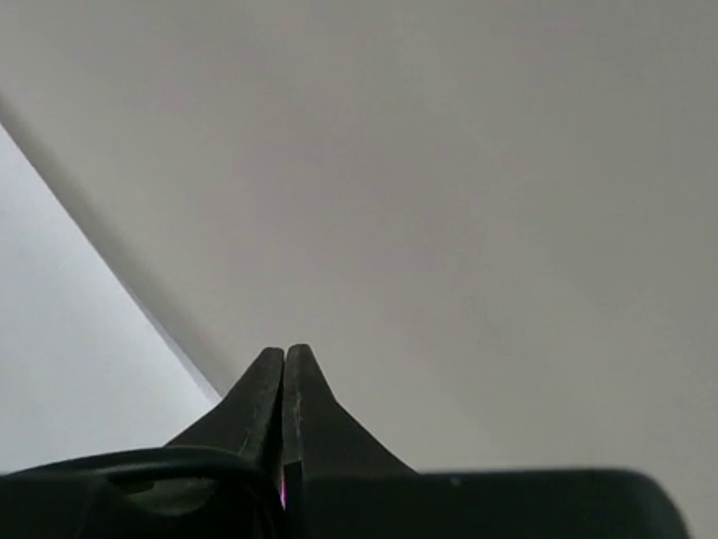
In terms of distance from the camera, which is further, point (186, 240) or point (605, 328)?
point (186, 240)

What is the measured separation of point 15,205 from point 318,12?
356 millimetres

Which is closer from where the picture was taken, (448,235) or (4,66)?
(448,235)

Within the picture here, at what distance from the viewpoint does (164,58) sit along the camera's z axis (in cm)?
47.9

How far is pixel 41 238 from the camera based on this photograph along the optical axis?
57.8cm

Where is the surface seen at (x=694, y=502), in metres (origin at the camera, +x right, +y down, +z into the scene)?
(0.209, 0.146, 0.417)

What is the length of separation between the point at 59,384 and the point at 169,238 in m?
0.155

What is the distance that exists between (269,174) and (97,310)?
229mm

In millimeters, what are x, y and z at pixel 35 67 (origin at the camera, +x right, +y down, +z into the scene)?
(-292, -183, 563)

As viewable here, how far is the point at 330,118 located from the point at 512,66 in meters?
0.125

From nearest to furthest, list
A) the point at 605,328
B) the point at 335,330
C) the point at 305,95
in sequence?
the point at 605,328 → the point at 305,95 → the point at 335,330

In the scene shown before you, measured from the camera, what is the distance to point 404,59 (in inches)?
15.26

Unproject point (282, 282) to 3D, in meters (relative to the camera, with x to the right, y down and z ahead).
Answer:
(-0.062, 0.011, 0.519)

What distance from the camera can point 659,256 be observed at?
364 millimetres

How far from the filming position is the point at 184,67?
1.554 feet

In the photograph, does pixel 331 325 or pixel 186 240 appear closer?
pixel 331 325

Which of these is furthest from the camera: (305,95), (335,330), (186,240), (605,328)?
(186,240)

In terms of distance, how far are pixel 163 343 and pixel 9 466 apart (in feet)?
0.577

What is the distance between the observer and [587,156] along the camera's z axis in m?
0.361

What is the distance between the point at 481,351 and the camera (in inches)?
17.68

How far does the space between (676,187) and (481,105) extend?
0.111 m

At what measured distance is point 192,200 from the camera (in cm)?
53.1

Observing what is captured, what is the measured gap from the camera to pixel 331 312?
50.4cm
